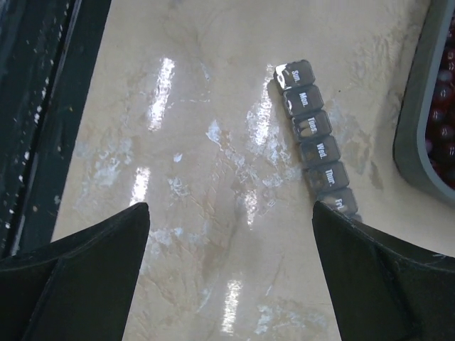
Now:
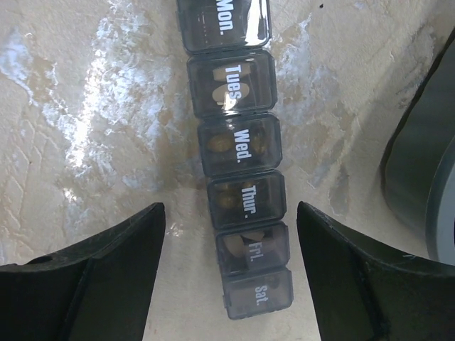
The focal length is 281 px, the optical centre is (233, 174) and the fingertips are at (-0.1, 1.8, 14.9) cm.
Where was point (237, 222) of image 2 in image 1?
[326, 189]
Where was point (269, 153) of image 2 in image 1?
[334, 153]
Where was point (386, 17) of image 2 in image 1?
[370, 90]
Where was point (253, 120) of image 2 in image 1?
[323, 139]
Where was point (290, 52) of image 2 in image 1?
[330, 112]
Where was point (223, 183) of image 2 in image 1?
[315, 170]
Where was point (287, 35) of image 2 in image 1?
[327, 105]
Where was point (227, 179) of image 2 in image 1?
[317, 167]
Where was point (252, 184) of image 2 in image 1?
[329, 168]
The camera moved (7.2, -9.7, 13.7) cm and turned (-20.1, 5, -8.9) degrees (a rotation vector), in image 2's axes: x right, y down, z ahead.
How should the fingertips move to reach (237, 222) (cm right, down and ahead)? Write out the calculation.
In image 1: (326, 189)
Lens distortion: small
Without the rotation = (326, 189) rotated by (20.1, -5, 8.9) degrees = (306, 102)
Shift in y = 102 - 222 = -120 px
Pixels from centre = 102 - 174 = -72 px
Depth = (focal length * move down - pixels from centre * move ahead) / shift = (281 * (-9.7) - (-72) * 13.7) / (-120) = (-2725.7 - (-986.4)) / (-120) = -1739.3 / (-120) = 14.5 cm
Right of the camera = (x - centre x) * depth / focal length = (237 - 233) * 14.5 / 281 = 0.2 cm
Down from the camera = (y - centre y) * depth / focal length = (222 - 174) * 14.5 / 281 = 2.5 cm
Offset = (right, down, depth) - fingertips = (0.2, 2.5, 14.5) - (-0.1, 1.8, 14.9) = (0.3, 0.7, -0.4) cm
Between the fingers? yes
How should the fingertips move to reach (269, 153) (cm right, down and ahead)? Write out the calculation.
In image 1: (334, 153)
Lens distortion: small
Without the rotation = (334, 153) rotated by (20.1, -5, 8.9) degrees = (324, 65)
Shift in y = 65 - 153 = -88 px
Pixels from centre = 65 - 174 = -109 px
Depth = (focal length * move down - pixels from centre * move ahead) / shift = (281 * (-9.7) - (-109) * 13.7) / (-88) = (-2725.7 - (-1493.3)) / (-88) = -1232.4 / (-88) = 14.0 cm
Right of the camera = (x - centre x) * depth / focal length = (269 - 233) * 14.0 / 281 = 1.8 cm
Down from the camera = (y - centre y) * depth / focal length = (153 - 174) * 14.0 / 281 = -1.0 cm
Offset = (right, down, depth) - fingertips = (1.8, -1.0, 14.0) - (-0.1, 1.8, 14.9) = (1.9, -2.8, -0.9) cm
Between the fingers? no
